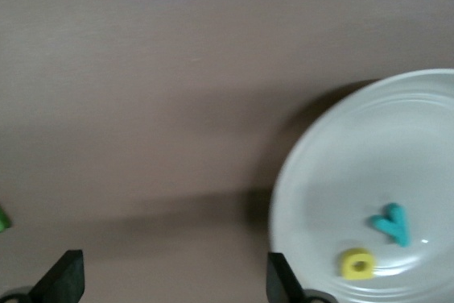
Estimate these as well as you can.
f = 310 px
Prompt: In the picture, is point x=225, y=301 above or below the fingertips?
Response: Point x=225, y=301 appears below the fingertips in the picture.

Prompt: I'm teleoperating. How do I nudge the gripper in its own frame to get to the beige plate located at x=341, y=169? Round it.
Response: Go 0.12 metres right, 0.03 metres up and 0.07 metres forward.

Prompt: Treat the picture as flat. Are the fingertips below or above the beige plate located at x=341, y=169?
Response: The fingertips appear below the beige plate located at x=341, y=169 in the picture.

